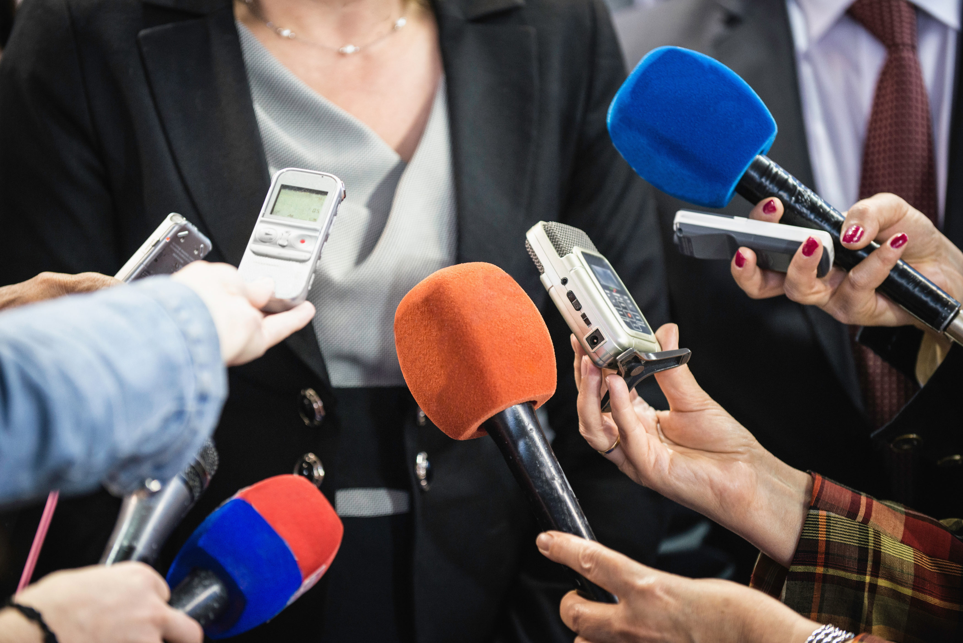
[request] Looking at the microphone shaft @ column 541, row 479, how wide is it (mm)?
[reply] Approx. 24 mm
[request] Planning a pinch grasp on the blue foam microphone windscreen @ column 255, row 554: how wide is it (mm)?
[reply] Approx. 66 mm
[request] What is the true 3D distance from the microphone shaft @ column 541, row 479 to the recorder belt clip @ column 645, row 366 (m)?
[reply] Approx. 0.090 m
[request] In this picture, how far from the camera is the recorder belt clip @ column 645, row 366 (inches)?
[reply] Approx. 21.2 in
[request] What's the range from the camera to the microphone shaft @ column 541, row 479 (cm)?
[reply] Approx. 51.7 cm
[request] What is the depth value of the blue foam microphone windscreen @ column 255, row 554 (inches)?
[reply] Approx. 20.1 in
